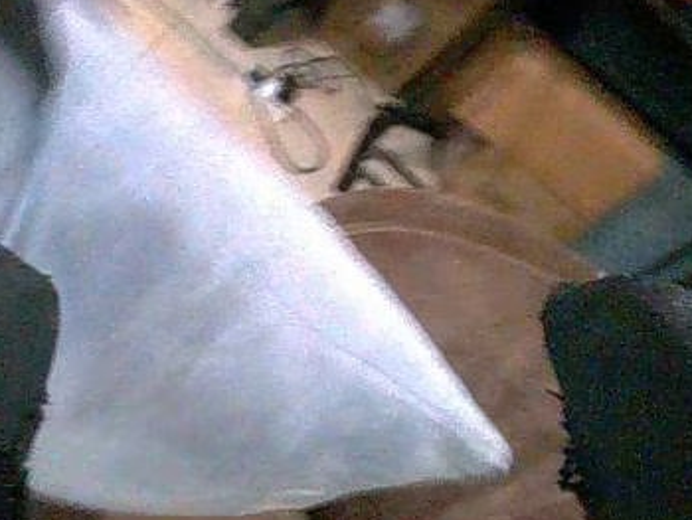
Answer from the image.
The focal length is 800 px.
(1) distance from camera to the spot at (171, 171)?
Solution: Around 0.248 m
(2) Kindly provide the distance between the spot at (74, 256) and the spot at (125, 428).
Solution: Around 0.063 m
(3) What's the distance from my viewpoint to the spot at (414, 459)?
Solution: Around 0.297 m
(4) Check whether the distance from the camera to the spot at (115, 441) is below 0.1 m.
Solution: No
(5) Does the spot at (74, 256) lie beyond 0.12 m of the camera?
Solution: Yes
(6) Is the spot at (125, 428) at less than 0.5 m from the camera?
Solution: Yes
